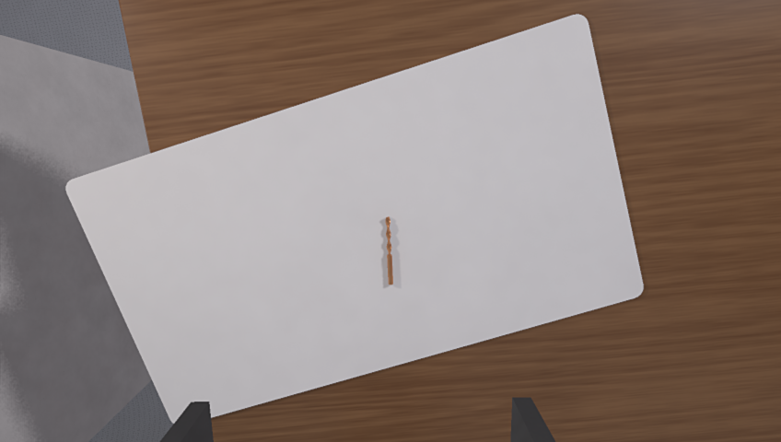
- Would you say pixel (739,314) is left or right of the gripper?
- Right.
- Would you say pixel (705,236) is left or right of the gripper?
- Right.
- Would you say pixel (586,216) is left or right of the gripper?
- Right.
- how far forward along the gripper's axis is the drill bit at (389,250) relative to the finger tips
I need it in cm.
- 18.3 centimeters.
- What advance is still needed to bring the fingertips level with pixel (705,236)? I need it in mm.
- 187 millimeters.
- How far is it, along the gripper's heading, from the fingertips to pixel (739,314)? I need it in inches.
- 7.4 inches.
